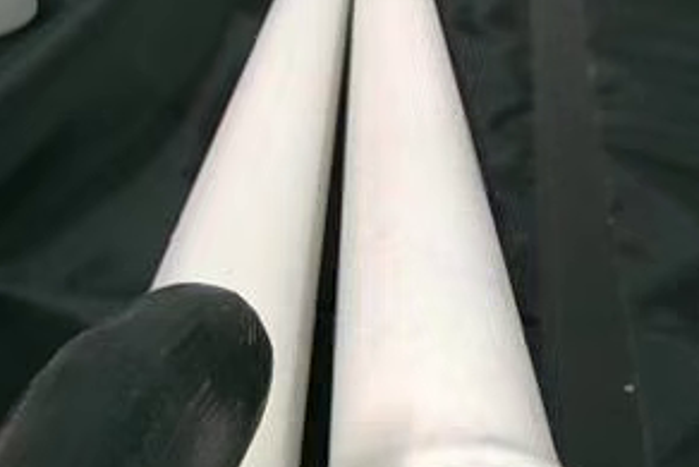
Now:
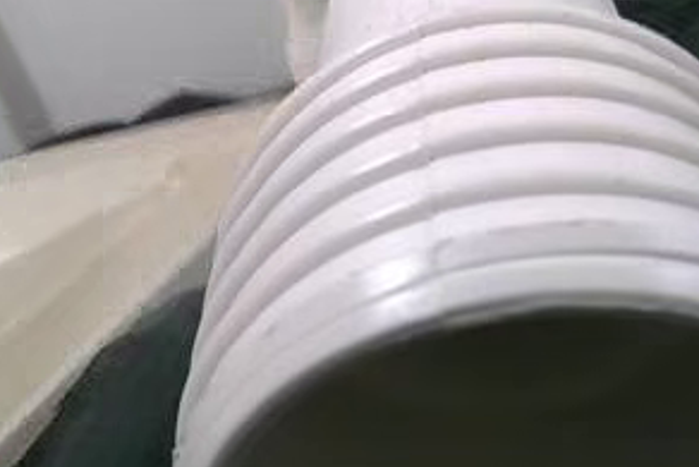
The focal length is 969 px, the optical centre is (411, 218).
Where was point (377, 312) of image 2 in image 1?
moved
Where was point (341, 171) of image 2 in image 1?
moved
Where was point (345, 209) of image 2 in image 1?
moved
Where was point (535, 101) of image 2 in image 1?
moved
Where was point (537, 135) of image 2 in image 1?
moved
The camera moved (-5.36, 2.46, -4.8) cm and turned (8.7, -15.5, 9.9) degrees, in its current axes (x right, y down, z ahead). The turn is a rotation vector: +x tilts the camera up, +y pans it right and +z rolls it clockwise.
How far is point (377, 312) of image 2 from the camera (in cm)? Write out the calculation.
In image 1: it moved, so can't triangulate
Estimated depth ≈ 5.3 cm
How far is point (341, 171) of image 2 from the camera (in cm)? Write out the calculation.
In image 1: it moved, so can't triangulate
Estimated depth ≈ 6.2 cm
